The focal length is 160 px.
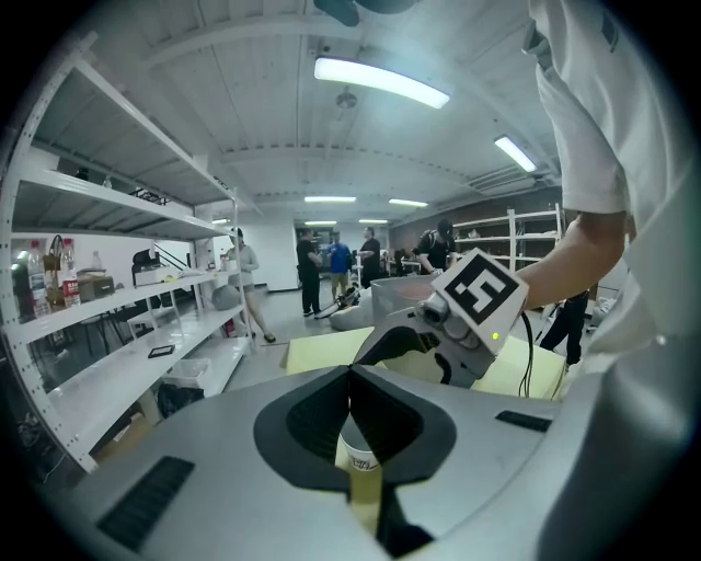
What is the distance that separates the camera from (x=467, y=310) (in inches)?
5.46

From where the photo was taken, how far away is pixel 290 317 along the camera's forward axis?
10.683 feet

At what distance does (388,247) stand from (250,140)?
542.2 cm

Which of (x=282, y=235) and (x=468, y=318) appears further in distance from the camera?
(x=282, y=235)

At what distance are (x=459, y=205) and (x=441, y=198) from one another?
625mm

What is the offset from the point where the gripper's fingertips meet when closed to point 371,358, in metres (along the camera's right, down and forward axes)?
(0.022, 0.048, 0.097)

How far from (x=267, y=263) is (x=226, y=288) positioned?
14.289 feet

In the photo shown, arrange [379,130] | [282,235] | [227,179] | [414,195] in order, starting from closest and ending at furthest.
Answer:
1. [379,130]
2. [227,179]
3. [414,195]
4. [282,235]

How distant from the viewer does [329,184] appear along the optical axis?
3.917m

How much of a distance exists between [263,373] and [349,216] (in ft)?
18.425

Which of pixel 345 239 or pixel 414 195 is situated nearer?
pixel 414 195

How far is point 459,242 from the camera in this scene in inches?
177.41

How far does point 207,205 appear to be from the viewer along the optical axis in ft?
5.575

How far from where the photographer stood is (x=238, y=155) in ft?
6.721

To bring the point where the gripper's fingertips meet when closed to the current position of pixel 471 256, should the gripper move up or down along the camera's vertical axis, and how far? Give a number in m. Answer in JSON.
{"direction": "up", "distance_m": 0.080}

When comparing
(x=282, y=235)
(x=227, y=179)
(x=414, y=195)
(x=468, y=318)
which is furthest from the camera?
(x=282, y=235)

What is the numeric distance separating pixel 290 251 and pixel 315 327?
3858 millimetres

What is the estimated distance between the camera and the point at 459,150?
2.214 meters

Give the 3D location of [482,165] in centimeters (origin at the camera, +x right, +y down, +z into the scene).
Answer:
(281.5, -246.3, 252.1)

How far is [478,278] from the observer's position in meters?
0.139

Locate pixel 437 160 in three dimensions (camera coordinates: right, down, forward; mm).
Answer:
(1775, -2455, 2676)

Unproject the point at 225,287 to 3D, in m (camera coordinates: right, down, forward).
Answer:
(-1.370, 0.061, 1.582)

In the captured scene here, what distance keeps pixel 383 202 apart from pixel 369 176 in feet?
4.707

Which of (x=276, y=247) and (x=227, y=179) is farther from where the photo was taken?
(x=276, y=247)

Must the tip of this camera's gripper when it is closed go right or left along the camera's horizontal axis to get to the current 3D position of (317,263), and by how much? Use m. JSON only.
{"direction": "left", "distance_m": 0.559}

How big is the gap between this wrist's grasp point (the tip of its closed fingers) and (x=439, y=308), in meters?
0.104

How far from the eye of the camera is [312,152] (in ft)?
7.758
